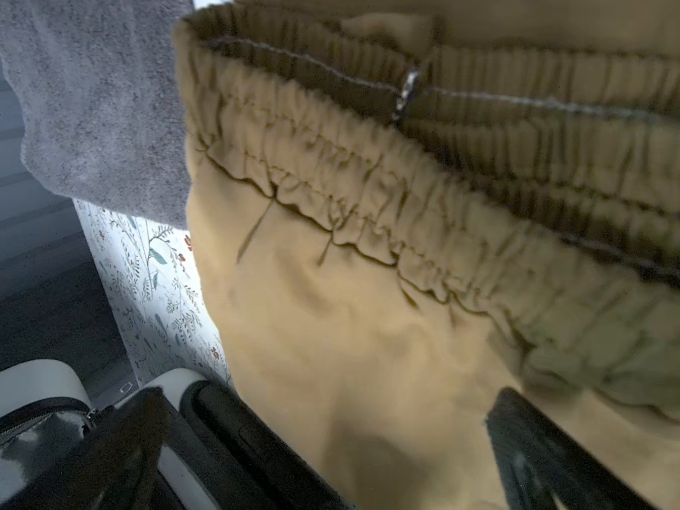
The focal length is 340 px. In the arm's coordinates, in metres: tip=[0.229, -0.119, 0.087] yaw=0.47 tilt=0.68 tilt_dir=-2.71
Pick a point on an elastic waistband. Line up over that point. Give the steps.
Elastic waistband: pixel (384, 214)
Going straight down, the gripper lands at: (399, 316)
Offset right in the picture ≈ -0.003 m
Offset up in the picture ≈ 0.044 m
Picture right, in the arm's axes = (cos(yaw), sin(yaw)) = (cos(0.47), sin(0.47)) = (0.892, 0.453)
Picture up, in the arm's axes = (-sin(yaw), cos(yaw)) = (-0.453, 0.892)
Move = offset right × picture right + offset up × picture up = -0.003 × (0.892, 0.453) + 0.044 × (-0.453, 0.892) = (-0.023, 0.038) m
New position = tip + move = (0.229, -0.119) + (-0.023, 0.038) = (0.206, -0.081) m
Length of the move = √((-0.023)² + 0.038²) = 0.044 m
Lined up before moving (within 0.02 m)? 0.044 ≥ 0.02, so no
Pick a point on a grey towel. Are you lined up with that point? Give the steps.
Grey towel: pixel (85, 54)
Going straight down, the gripper lands at: (399, 316)
Offset right in the picture ≈ -0.229 m
Offset up in the picture ≈ 0.082 m
Picture right, in the arm's axes = (cos(yaw), sin(yaw)) = (cos(0.47), sin(0.47)) = (0.892, 0.453)
Picture up, in the arm's axes = (-sin(yaw), cos(yaw)) = (-0.453, 0.892)
Move = offset right × picture right + offset up × picture up = -0.229 × (0.892, 0.453) + 0.082 × (-0.453, 0.892) = (-0.241, -0.031) m
New position = tip + move = (0.229, -0.119) + (-0.241, -0.031) = (-0.012, -0.150) m
Length of the move = √((-0.241)² + (-0.031)²) = 0.243 m
Lined up (within 0.02 m)? 0.243 ≥ 0.02, so no
